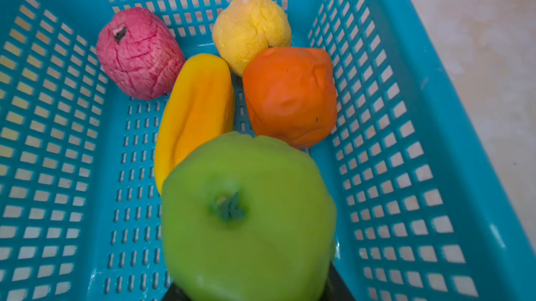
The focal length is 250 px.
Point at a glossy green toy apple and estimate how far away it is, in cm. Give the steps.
Position in the image: (250, 212)
Edges: (162, 237), (333, 246)
Apparent span = sqrt((333 - 162)**2 + (246 - 237)**2) = 171 px
Actual span ~ 5.2 cm
Depth = focal length * actual span / apparent span = 250 * 5.2 / 171 = 7.6 cm
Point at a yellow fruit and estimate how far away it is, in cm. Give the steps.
Position in the image: (253, 28)
Edges: (218, 49), (282, 9)
Apparent span = sqrt((282 - 218)**2 + (49 - 9)**2) = 75 px
Actual span ~ 6.1 cm
Depth = focal length * actual span / apparent span = 250 * 6.1 / 75 = 20.3 cm
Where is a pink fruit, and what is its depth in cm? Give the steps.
Position in the image: (138, 51)
Edges: (113, 80), (167, 29)
Apparent span = sqrt((167 - 113)**2 + (80 - 29)**2) = 74 px
Actual span ~ 6.0 cm
Depth = focal length * actual span / apparent span = 250 * 6.0 / 74 = 20.3 cm
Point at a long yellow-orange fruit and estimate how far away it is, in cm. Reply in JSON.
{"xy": [199, 111], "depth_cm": 18.4}
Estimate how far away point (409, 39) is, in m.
0.125
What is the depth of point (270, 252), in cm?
6.7
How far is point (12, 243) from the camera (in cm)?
14.4
